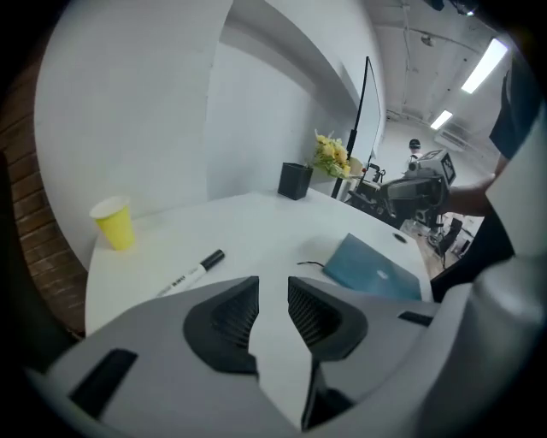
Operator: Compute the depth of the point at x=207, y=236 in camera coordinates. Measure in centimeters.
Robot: 23.3
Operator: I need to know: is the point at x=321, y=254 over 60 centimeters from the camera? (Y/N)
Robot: N
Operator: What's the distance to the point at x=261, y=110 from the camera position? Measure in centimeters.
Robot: 49.6
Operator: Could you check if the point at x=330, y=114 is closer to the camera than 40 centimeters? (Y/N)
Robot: N
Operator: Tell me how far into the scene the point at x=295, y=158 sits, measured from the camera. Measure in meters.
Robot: 0.821
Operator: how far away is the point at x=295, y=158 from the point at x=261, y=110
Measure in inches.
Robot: 15.5
